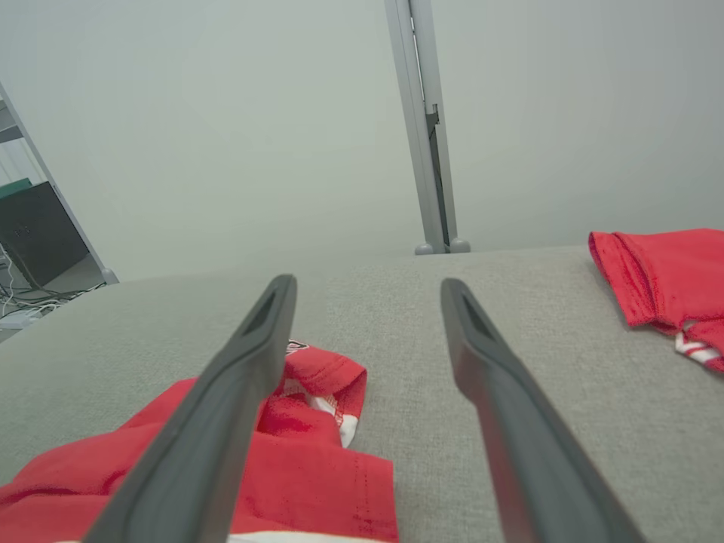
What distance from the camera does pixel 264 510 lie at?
17.8 cm

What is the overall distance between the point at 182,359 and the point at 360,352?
17.7 centimetres

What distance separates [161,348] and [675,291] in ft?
1.486

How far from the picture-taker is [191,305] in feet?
1.525

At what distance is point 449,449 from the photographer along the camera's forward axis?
0.211m

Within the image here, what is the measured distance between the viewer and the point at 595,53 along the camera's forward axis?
0.526m

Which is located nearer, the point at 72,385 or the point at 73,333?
the point at 72,385

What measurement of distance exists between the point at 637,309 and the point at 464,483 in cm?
18.2

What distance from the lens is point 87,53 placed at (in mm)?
766

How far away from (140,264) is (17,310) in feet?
3.865

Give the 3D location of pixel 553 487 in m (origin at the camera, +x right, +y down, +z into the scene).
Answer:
(0.029, 0.033, 0.055)

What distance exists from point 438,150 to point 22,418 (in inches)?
26.17

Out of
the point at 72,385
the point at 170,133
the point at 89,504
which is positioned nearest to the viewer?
the point at 89,504

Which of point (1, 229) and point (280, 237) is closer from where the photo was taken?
point (280, 237)

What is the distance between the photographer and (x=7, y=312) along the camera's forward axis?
1.710 meters

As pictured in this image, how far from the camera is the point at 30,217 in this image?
6.227 feet

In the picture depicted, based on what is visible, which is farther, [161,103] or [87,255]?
[87,255]

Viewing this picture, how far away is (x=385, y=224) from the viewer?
76.1 centimetres

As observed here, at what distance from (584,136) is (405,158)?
29.9cm

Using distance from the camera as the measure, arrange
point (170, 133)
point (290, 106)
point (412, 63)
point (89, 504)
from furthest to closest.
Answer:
point (170, 133) > point (290, 106) > point (412, 63) > point (89, 504)

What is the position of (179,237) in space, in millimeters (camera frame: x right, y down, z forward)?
(-469, -87, 958)

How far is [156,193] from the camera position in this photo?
90.6 cm

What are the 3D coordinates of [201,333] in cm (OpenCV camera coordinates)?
(-16.5, 6.4, 38.6)
